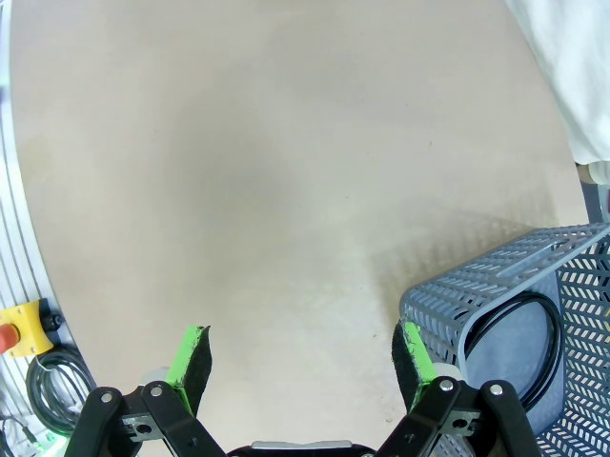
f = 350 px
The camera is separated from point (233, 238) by 29.0 centimeters.
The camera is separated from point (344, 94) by 29.6 centimeters.
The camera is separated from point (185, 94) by 28.1 centimeters.
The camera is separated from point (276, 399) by 29.9 centimeters.
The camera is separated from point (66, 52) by 26.3 centimeters.
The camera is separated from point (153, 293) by 28.4 centimeters.
